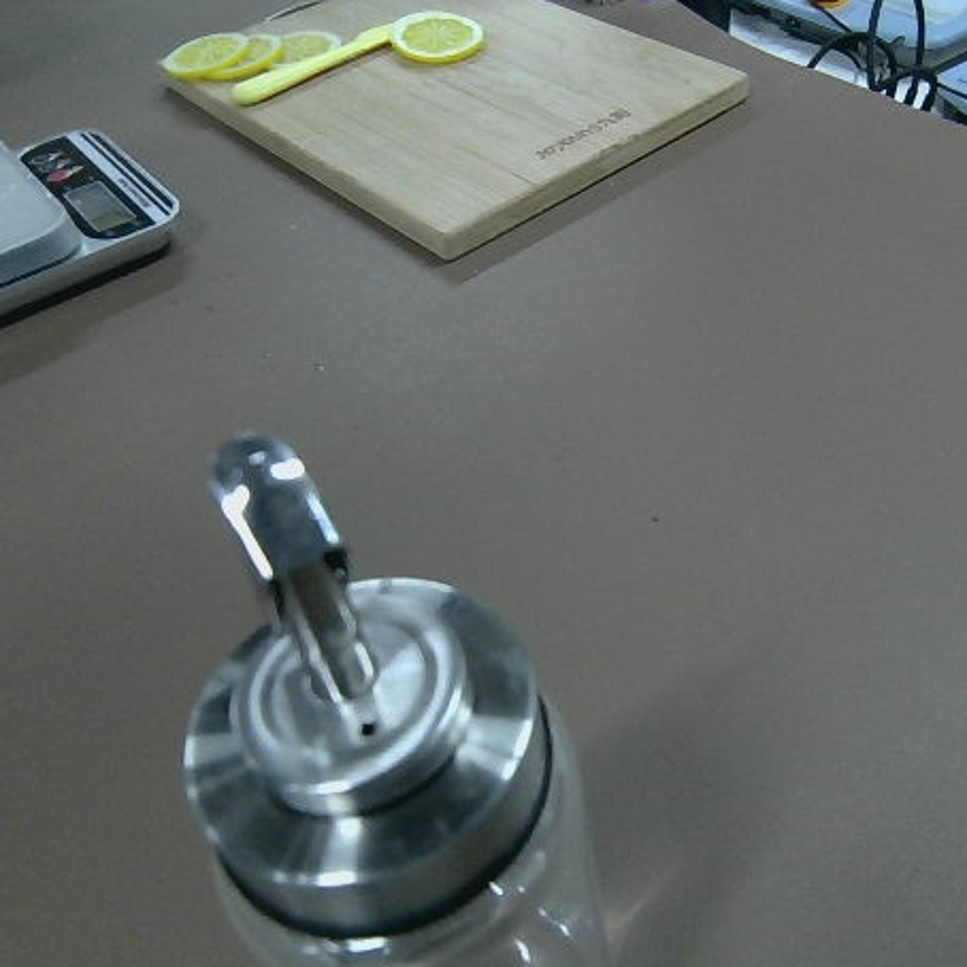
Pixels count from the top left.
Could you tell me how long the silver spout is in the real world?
It measures roughly 4 cm.
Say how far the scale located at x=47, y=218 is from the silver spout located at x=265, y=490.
Somewhere around 47 cm.
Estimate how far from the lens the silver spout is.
About 12 cm.
